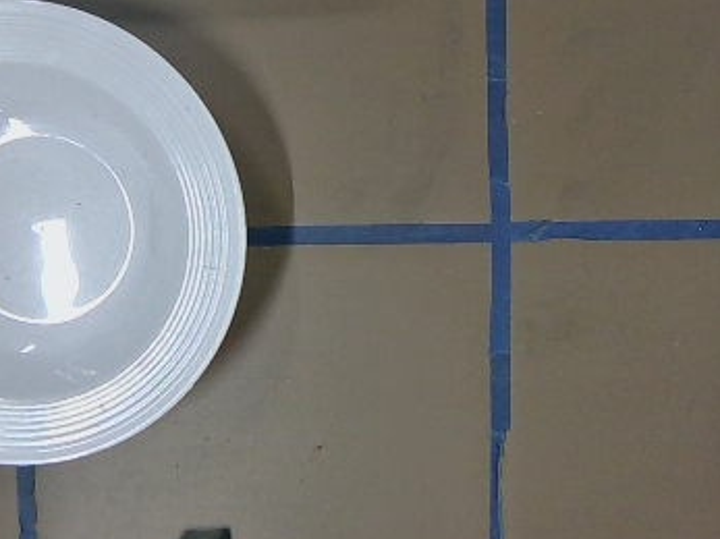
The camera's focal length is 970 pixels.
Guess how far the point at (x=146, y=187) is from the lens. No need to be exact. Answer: about 490 millimetres
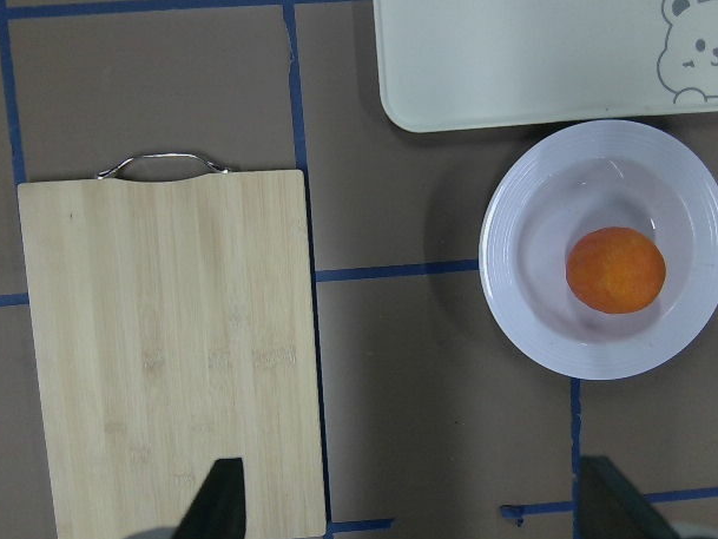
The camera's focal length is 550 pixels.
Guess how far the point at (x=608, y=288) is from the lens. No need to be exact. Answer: about 436 millimetres
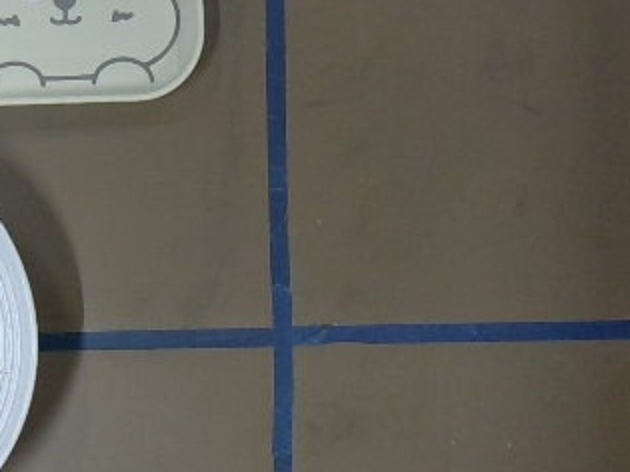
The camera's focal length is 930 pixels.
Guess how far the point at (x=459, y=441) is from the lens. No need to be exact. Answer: about 493 millimetres
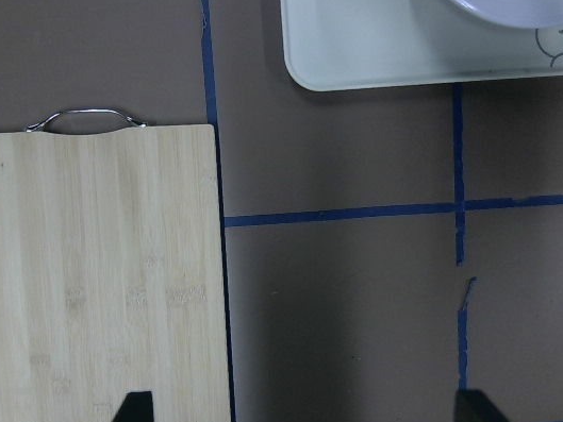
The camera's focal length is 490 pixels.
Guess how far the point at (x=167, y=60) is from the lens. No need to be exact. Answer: about 472 millimetres
